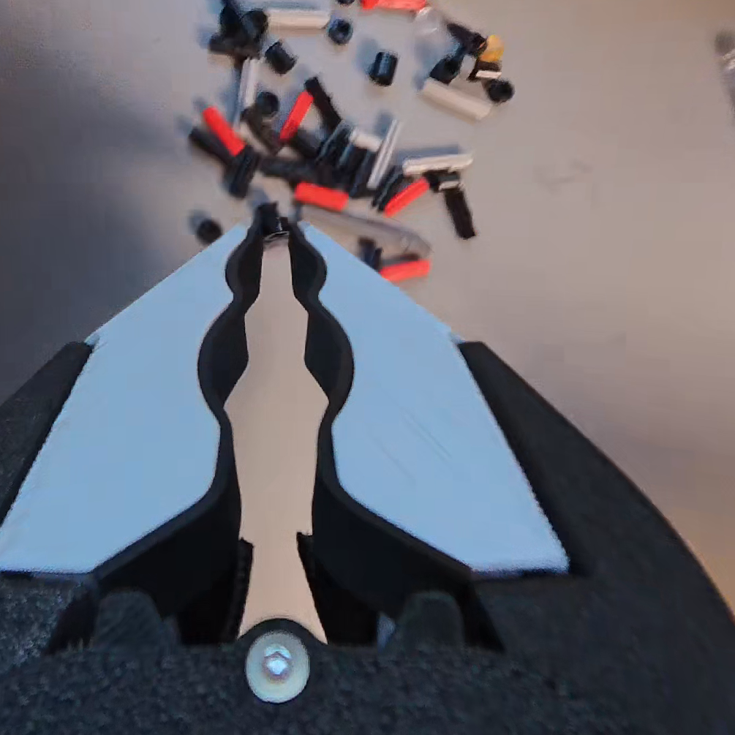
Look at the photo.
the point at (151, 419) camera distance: 8cm.
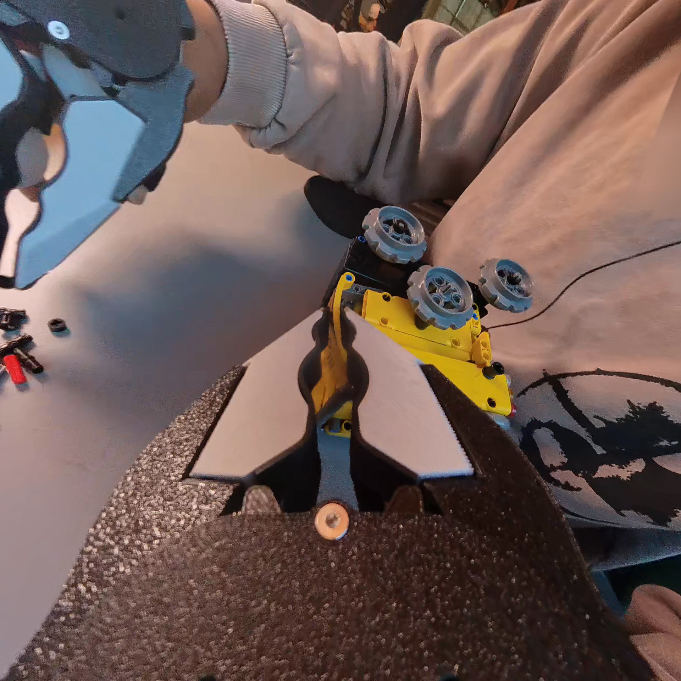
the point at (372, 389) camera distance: 9cm.
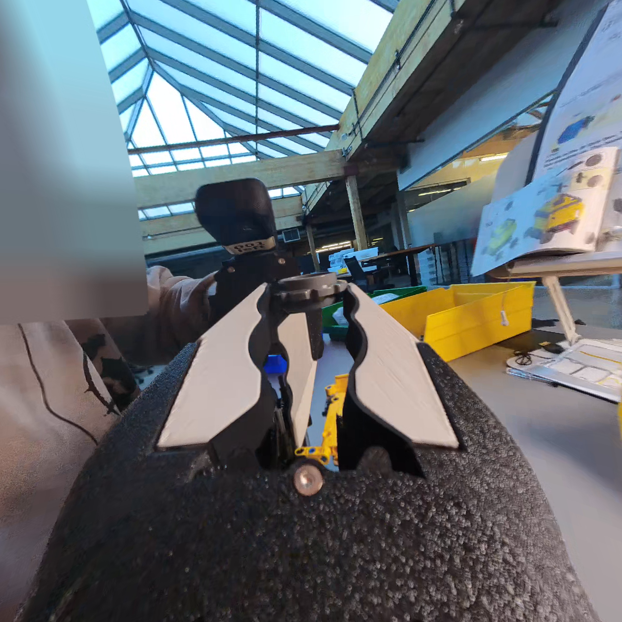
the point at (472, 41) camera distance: 347cm.
